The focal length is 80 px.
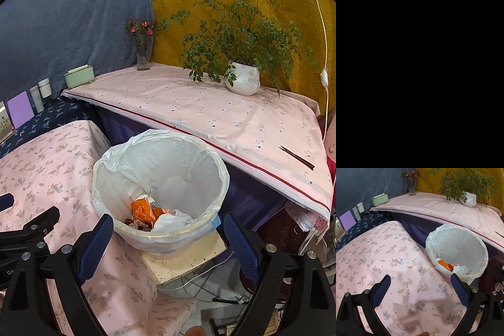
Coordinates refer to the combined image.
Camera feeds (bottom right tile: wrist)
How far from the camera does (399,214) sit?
71.9 cm

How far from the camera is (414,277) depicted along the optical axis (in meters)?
0.22

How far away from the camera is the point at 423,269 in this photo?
0.23 meters

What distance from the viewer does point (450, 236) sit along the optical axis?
0.37m

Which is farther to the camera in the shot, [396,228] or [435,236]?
[396,228]

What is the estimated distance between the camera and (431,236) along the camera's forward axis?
0.29 m

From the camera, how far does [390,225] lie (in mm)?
422

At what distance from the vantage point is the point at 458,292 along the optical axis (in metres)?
0.08

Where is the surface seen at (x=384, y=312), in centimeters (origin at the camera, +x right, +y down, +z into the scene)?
(-9.3, 16.1, 15.0)

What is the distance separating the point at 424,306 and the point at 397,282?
0.10m

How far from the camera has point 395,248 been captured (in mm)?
294

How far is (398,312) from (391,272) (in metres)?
0.12

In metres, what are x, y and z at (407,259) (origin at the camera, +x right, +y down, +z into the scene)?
(-0.040, 0.024, 0.257)

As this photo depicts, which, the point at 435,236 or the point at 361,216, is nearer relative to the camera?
the point at 435,236

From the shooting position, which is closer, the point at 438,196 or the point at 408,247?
the point at 408,247

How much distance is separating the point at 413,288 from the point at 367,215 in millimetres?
1015

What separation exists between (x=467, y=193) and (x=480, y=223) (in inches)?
13.73
